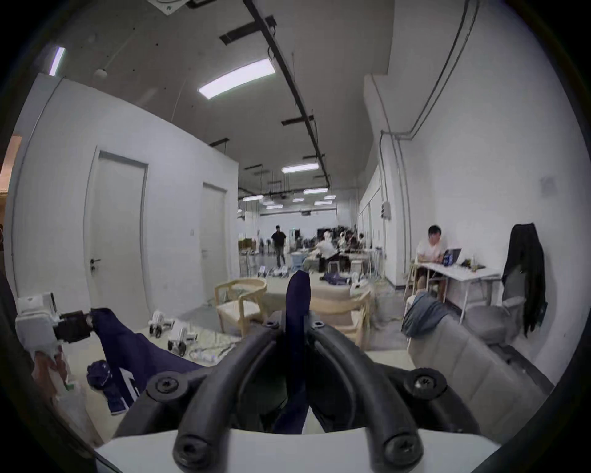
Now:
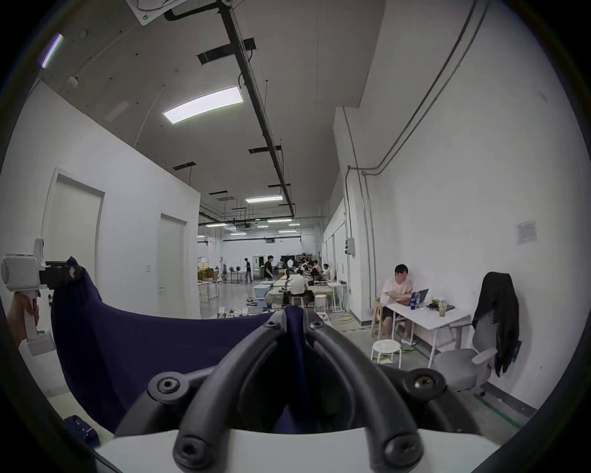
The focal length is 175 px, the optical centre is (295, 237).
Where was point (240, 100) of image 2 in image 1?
[272, 71]
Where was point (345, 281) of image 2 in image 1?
[380, 247]
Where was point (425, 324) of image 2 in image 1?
[459, 276]
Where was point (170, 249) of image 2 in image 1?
[212, 215]
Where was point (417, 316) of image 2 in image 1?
[451, 271]
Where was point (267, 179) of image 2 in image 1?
[302, 150]
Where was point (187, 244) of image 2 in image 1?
[228, 211]
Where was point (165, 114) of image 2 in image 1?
[200, 89]
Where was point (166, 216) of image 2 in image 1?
[207, 184]
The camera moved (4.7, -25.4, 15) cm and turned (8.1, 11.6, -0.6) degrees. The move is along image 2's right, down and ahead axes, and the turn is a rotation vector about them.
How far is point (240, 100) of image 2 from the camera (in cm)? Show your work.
Match in image 1: (272, 71)
Lens distortion: too large to triangulate
Estimated depth ≈ 170.4 cm
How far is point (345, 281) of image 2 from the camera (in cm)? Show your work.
Match in image 1: (380, 247)
Lens distortion: too large to triangulate
Estimated depth ≈ 445.9 cm
